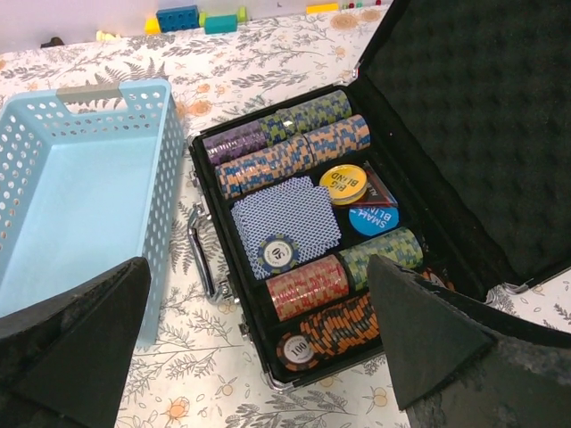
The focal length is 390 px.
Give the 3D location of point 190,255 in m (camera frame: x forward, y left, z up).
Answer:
(0.414, 0.104, -0.045)

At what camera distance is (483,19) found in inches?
13.32

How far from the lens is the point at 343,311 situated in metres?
0.33

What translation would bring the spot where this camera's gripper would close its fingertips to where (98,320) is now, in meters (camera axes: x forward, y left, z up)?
(-0.049, 0.039, -0.009)

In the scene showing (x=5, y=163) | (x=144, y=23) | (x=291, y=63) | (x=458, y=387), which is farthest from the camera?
(x=144, y=23)

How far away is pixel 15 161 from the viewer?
44.4cm

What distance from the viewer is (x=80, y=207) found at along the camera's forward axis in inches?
17.92

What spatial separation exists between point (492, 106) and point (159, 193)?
32.0 cm

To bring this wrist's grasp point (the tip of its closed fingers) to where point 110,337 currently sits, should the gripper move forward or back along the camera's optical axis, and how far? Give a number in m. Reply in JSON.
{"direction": "back", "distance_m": 0.041}

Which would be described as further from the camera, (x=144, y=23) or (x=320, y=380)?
(x=144, y=23)

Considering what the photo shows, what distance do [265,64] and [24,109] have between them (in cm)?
31.9

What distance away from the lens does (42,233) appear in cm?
44.1

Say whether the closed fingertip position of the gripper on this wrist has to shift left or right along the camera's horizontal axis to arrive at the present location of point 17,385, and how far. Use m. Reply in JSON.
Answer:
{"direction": "left", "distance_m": 0.038}

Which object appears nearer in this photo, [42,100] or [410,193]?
[410,193]

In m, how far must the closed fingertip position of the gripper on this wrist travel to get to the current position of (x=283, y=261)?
0.23

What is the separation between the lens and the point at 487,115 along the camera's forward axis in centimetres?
34.8

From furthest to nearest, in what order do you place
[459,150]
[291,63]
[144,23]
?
[144,23] > [291,63] > [459,150]

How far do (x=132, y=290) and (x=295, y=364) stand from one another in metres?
0.23

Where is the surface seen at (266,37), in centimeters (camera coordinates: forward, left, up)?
(58.6, 3.0, 26.9)

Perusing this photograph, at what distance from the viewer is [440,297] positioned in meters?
0.10

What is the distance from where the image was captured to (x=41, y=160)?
1.595 ft

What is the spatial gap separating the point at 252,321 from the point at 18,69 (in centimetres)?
59.2

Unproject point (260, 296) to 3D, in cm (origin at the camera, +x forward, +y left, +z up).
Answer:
(35.6, 2.3, -7.6)

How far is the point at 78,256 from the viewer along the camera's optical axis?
42.3 cm

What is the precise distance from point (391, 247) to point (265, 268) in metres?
0.12

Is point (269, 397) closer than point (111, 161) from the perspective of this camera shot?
Yes

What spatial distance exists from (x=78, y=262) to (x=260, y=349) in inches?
9.44
